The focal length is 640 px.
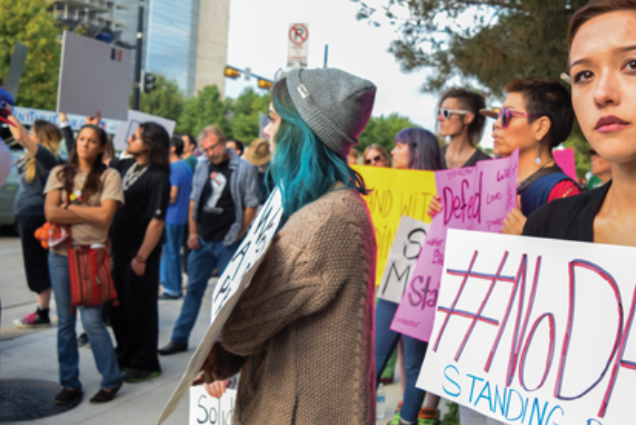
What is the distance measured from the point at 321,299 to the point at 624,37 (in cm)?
96

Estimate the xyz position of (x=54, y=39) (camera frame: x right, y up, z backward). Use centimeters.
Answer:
(-1241, 822, -3122)

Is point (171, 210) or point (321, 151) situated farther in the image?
point (171, 210)

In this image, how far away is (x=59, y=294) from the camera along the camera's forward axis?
4.54 m

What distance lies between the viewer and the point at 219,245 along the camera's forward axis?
6.28m

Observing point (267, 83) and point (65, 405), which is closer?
point (65, 405)

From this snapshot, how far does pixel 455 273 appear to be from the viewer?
151 centimetres

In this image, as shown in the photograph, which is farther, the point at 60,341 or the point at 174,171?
the point at 174,171

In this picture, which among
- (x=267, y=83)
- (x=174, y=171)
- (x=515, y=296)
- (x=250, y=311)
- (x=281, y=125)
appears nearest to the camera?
(x=515, y=296)

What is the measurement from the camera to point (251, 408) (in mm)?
1801

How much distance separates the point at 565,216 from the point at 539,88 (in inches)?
62.8

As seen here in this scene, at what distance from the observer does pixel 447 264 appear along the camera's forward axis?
5.09 ft

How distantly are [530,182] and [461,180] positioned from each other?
38 cm

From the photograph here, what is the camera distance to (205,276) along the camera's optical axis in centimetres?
619

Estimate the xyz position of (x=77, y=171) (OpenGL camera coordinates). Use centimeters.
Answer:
(-172, 30, -475)

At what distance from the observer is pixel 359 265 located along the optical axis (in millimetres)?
1797

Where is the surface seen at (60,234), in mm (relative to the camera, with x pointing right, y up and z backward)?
(-1736, -150, -4493)

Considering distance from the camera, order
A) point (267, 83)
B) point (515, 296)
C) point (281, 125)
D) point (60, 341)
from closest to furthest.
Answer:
1. point (515, 296)
2. point (281, 125)
3. point (60, 341)
4. point (267, 83)

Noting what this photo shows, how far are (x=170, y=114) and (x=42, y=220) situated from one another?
57039 millimetres

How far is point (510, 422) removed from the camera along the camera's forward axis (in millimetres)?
1256

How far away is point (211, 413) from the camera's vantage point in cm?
218

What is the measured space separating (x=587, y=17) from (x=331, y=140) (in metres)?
0.83

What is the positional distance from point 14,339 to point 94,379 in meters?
1.41
